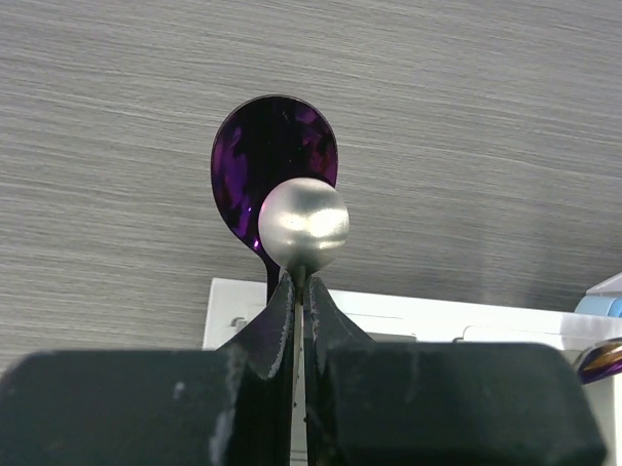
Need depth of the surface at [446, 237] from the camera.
About 31.5 cm.

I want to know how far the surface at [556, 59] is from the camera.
It's 36.3 cm away.

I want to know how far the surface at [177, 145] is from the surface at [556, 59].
It comes to 34.1 cm.

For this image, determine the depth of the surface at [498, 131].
Somewhere near 34.0 cm.

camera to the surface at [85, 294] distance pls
It's about 27.2 cm away.

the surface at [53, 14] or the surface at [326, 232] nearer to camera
That's the surface at [326, 232].

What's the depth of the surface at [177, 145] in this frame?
I'd estimate 30.1 cm.

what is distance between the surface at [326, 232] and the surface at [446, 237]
Straight line: 21.1 cm.

